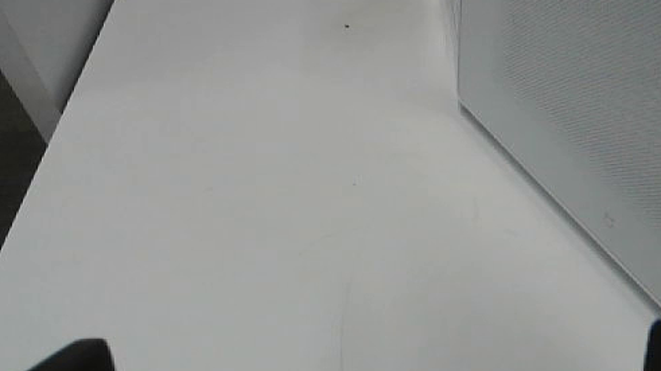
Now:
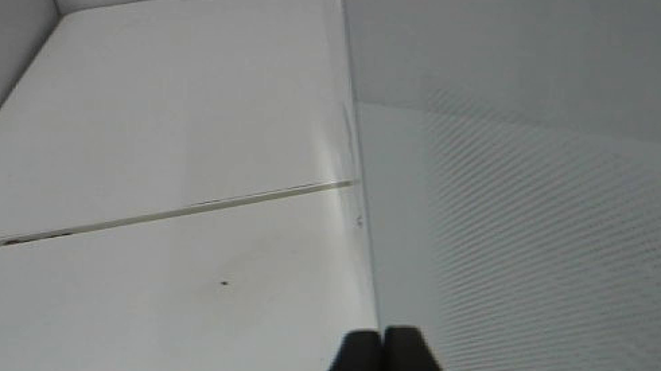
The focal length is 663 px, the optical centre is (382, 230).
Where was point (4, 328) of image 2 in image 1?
[193, 39]
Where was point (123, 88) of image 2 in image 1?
out of view
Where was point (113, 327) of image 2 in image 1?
[268, 47]
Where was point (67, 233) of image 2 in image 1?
out of view
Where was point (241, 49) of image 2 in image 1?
out of view
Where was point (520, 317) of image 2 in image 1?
[542, 29]
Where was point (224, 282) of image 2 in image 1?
[346, 26]
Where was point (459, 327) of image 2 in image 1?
[507, 43]
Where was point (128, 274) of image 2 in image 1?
[275, 13]
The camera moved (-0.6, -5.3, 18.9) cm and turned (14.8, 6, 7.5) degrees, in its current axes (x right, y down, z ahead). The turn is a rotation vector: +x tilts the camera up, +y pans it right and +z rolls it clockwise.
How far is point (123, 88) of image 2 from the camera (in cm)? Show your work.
Match in image 1: out of view, so can't triangulate
Depth ≈ 76.7 cm
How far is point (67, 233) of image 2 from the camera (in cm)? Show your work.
Match in image 1: out of view, so can't triangulate
Depth ≈ 53.8 cm
